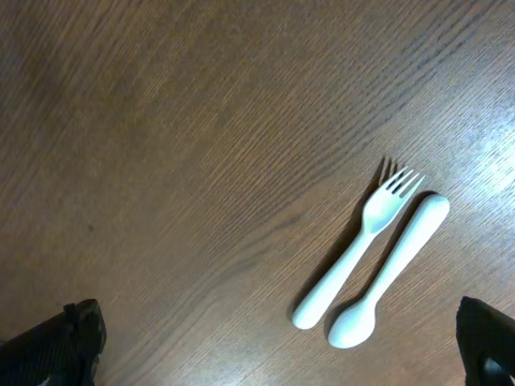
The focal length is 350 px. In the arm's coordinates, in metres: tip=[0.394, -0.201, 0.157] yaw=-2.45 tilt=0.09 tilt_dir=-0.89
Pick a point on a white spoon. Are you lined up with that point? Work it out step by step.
White spoon: at (386, 272)
Spot straight below the gripper: (272, 165)
Error right in the image ≈ 0.091 m
Error up in the image ≈ -0.087 m
Image right, in the arm's axes = (cos(yaw), sin(yaw)) = (cos(-2.45), sin(-2.45)) = (-0.770, -0.638)
Image up, in the arm's axes = (-sin(yaw), cos(yaw)) = (0.638, -0.770)
Move = error right · image right + error up · image up = 0.091 · (-0.770, -0.638) + (-0.087) · (0.638, -0.770) = (-0.126, 0.009) m
Goal = tip + move = (0.394, -0.201) + (-0.126, 0.009) = (0.268, -0.192) m
Distance to move = √((-0.126)² + 0.009²) = 0.126 m
Lined up (within 0.02 m)? 0.126 ≥ 0.02, so no
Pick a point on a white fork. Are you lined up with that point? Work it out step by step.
White fork: at (355, 252)
Spot straight below the gripper: (272, 165)
Error right in the image ≈ 0.063 m
Error up in the image ≈ -0.067 m
Image right, in the arm's axes = (cos(yaw), sin(yaw)) = (cos(-2.45), sin(-2.45)) = (-0.770, -0.638)
Image up, in the arm's axes = (-sin(yaw), cos(yaw)) = (0.638, -0.770)
Move = error right · image right + error up · image up = 0.063 · (-0.770, -0.638) + (-0.067) · (0.638, -0.770) = (-0.091, 0.011) m
Goal = tip + move = (0.394, -0.201) + (-0.091, 0.011) = (0.303, -0.190) m
Distance to move = √((-0.091)² + 0.011²) = 0.092 m
Lined up (within 0.02 m)? 0.092 ≥ 0.02, so no
